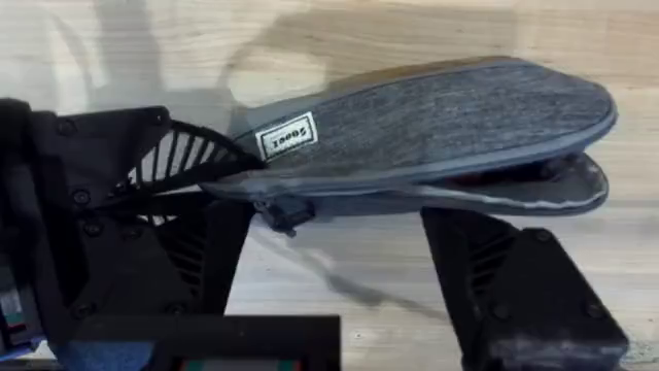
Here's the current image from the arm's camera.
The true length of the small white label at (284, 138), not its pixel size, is 4 cm.
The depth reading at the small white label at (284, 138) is 22 cm.
